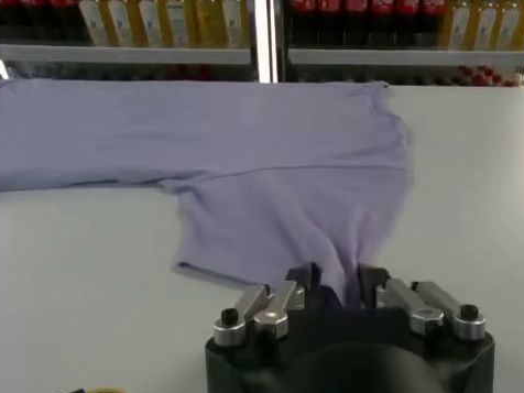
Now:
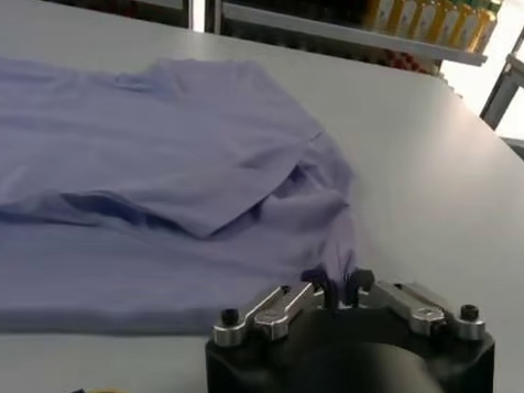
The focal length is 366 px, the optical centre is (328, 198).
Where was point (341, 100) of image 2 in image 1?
[457, 139]
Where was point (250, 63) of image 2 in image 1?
[338, 111]
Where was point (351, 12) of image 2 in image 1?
[423, 34]
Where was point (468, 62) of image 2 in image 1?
out of view
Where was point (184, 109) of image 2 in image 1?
[278, 185]
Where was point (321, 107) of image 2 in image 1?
[438, 153]
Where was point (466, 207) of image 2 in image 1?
out of view
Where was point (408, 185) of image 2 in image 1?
out of view
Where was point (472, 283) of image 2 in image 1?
out of view
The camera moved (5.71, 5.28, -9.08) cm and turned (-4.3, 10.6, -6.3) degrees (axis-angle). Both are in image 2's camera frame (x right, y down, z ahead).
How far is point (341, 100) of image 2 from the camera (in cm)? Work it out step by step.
Same point in image 1: (457, 139)
Lens distortion: small
Without the rotation = (457, 139) rotated by (4.3, -10.6, 6.3) degrees = (393, 124)
Disparity in x = 393 - 341 = 52 px
Pixels from centre = 393 - 328 = 65 px
Depth = (focal length * move right - pixels from centre * move ahead) / disparity = (366 * 5.71 - 65 * (-9.08)) / 52 = (2089.86 - (-590.2)) / 52 = 2680.06 / 52 = 51.5 cm
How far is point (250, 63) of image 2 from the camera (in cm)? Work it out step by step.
Same point in image 1: (338, 111)
Lens distortion: small
Without the rotation = (338, 111) rotated by (4.3, -10.6, 6.3) degrees = (281, 78)
Disparity in x = 281 - 250 = 31 px
Pixels from centre = 281 - 328 = -47 px
Depth = (focal length * move right - pixels from centre * move ahead) / disparity = (366 * 5.71 - (-47) * (-9.08)) / 31 = (2089.86 - 426.76) / 31 = 1663.1 / 31 = 53.6 cm
